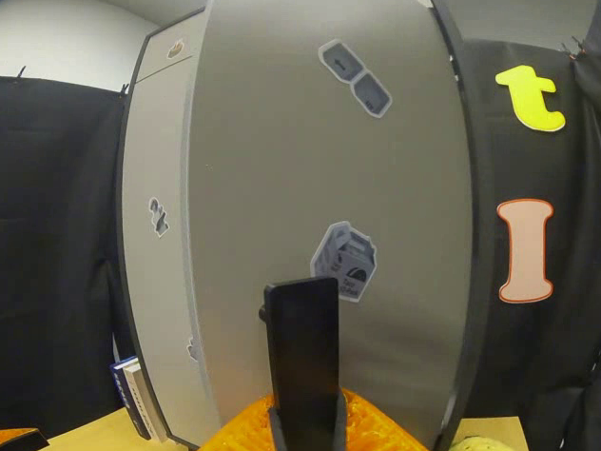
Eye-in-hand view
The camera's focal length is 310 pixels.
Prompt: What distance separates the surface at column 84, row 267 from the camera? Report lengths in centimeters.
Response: 106.8 cm.

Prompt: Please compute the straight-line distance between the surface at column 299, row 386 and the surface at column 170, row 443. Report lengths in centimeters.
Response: 80.0 cm.

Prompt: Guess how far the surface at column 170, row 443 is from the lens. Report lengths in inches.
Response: 21.8 in.

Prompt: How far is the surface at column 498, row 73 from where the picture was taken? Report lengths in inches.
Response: 28.4 in.

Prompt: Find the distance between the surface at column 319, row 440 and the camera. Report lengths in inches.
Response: 4.2 in.

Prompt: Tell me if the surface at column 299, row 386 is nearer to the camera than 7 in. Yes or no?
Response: Yes.

